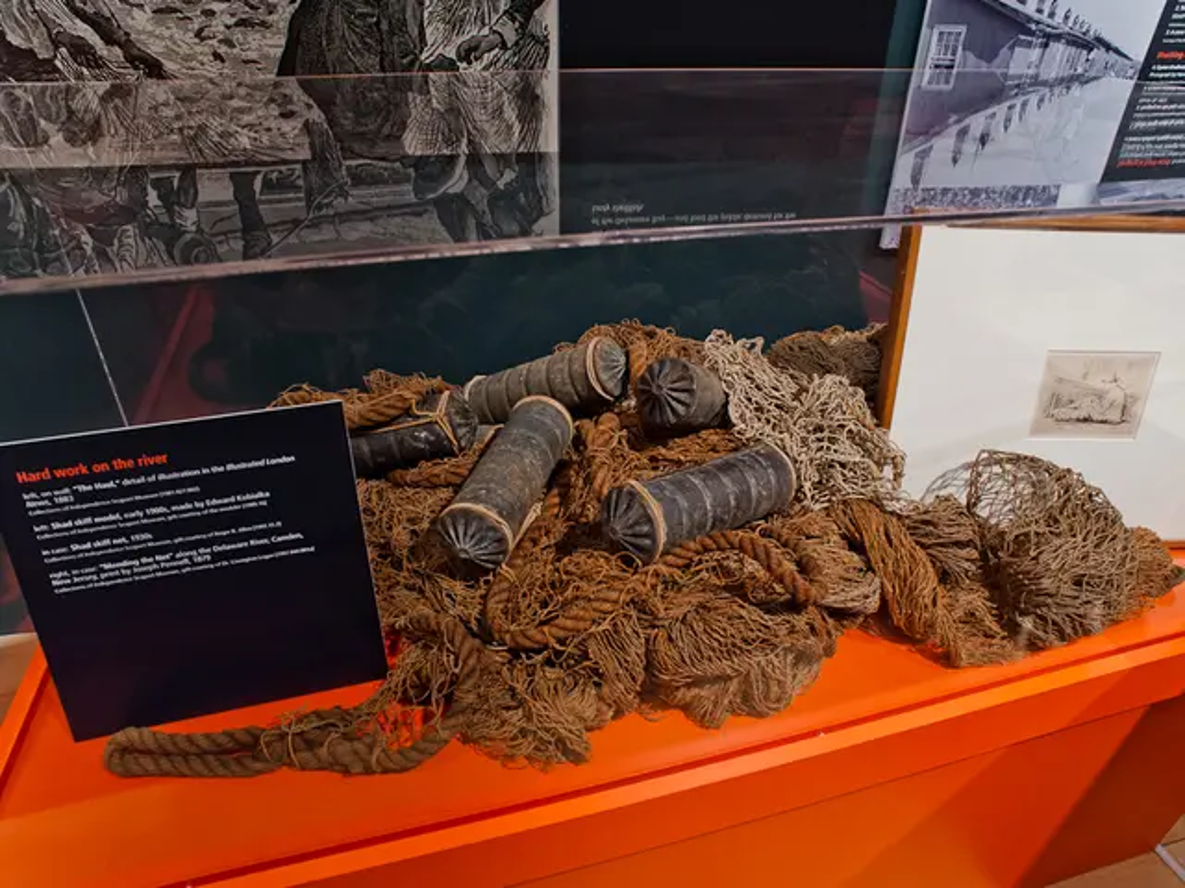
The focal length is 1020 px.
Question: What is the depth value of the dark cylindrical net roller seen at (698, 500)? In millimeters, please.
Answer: ~1029 mm

